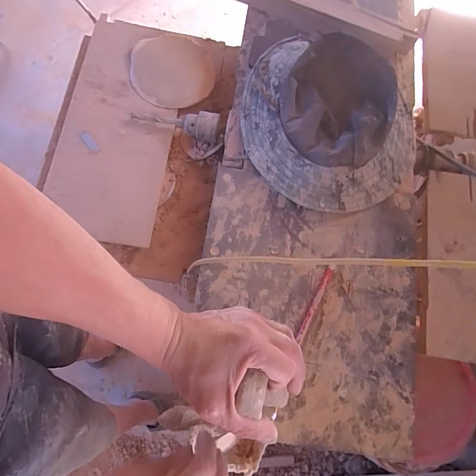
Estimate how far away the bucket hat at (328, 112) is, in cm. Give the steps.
Edges: (329, 34), (329, 212)
Physical size ≈ 29.9 cm
Apparent size = 212 - 34 = 178 px
Focal length ≈ 340 px
Depth = focal length × physical size / apparent size = 340 × 29.9 / 178 = 57.1 cm
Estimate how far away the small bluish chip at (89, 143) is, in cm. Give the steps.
Edges: (82, 133), (97, 152)
Physical size ≈ 4.7 cm
Apparent size = √((97 - 82)² + (152 - 133)²) = 24 px
Depth = focal length × physical size / apparent size = 340 × 4.7 / 24 = 66.6 cm
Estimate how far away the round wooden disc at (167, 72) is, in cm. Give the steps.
Edges: (129, 73), (215, 73)
Physical size ≈ 17.4 cm
Apparent size = 215 - 129 = 86 px
Depth = focal length × physical size / apparent size = 340 × 17.4 / 86 = 68.8 cm
